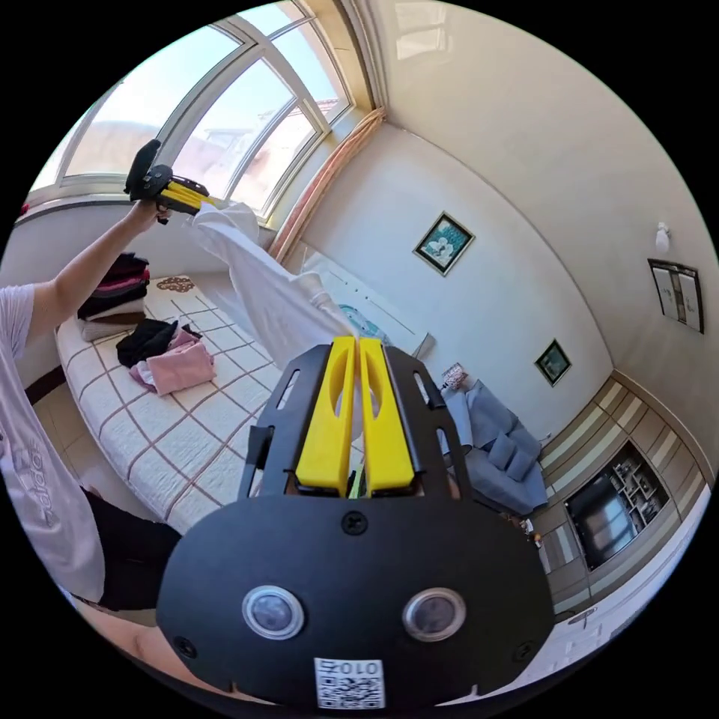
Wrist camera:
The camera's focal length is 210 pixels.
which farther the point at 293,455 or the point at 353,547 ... The point at 293,455
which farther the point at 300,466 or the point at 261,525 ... The point at 300,466
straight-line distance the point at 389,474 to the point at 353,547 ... 0.026 m
